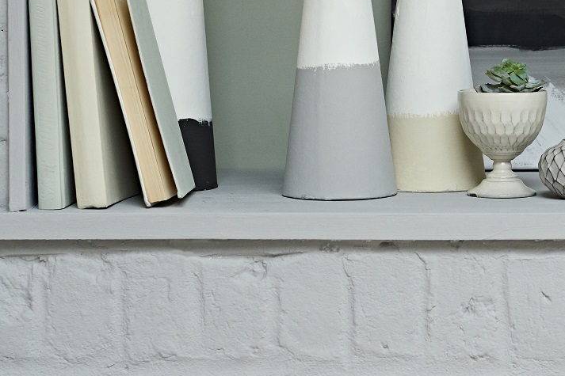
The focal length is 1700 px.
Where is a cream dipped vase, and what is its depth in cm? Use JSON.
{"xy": [339, 96], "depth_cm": 178.9}
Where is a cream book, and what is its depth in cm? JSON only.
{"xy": [48, 85], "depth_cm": 172.5}
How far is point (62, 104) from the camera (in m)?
1.744
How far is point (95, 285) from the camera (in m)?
1.714
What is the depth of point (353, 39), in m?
1.809
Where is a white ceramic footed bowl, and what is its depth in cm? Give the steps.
Pixel: (502, 134)
Endpoints: (501, 89), (502, 196)
Size in pixels = sqrt((502 - 501)^2 + (196 - 89)^2) = 107 px
Real size ≈ 11.3 cm
Distance = focal length * real size / size in pixels = 1700 * 11.3 / 107 = 179.5 cm
